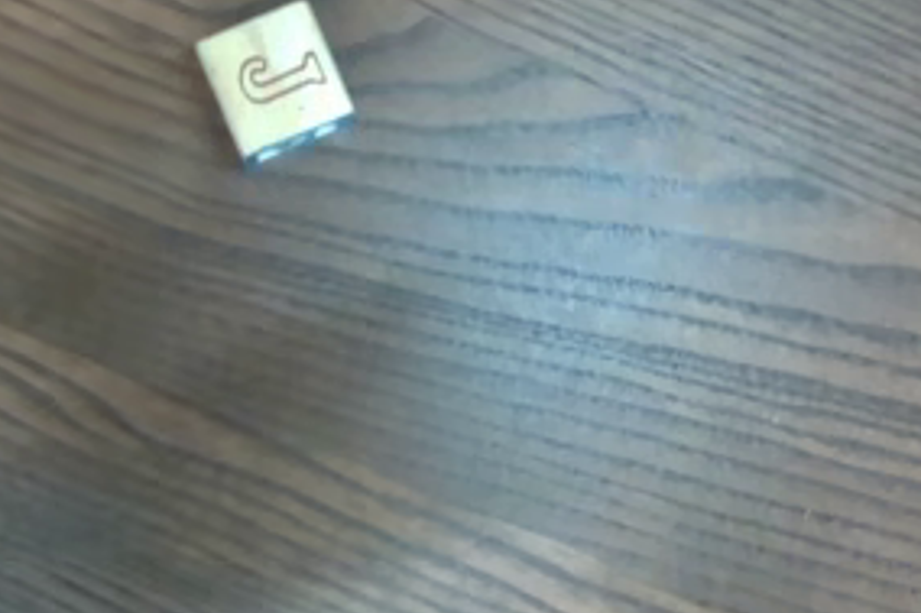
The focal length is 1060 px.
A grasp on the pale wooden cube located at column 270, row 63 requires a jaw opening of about 3 cm.
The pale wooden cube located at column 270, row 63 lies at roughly 26 cm from the camera.
